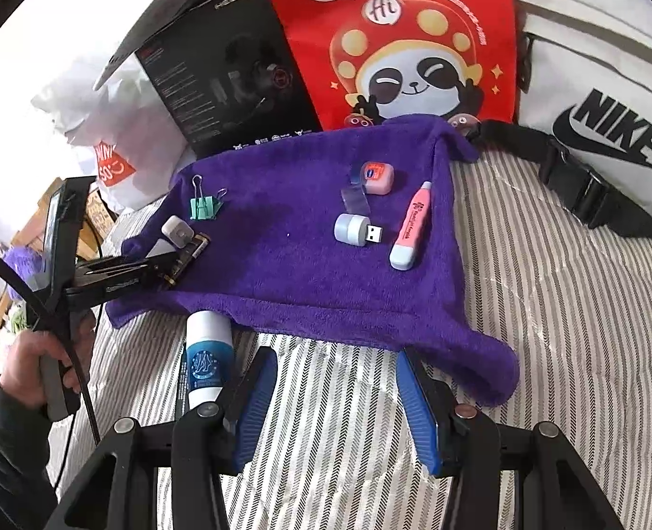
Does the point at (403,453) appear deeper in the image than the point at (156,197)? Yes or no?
no
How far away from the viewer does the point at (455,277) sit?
about 15.7 cm
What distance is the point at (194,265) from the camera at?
about 28.2 cm
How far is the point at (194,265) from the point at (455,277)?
about 24.6 cm
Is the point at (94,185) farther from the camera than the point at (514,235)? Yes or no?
yes
